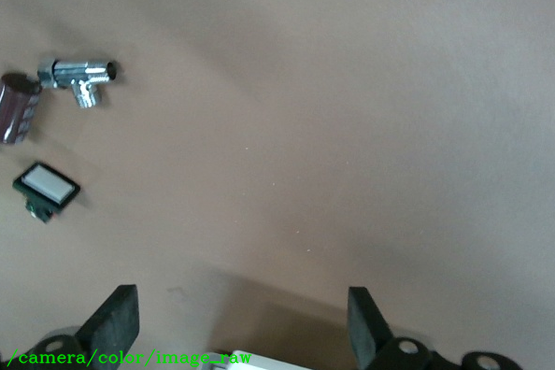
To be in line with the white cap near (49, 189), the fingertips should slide 199 mm left.
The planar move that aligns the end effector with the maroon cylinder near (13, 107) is 200 mm left and 102 mm up.
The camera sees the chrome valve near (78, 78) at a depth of 286 mm.
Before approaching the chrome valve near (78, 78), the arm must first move 138 mm left and 124 mm up.
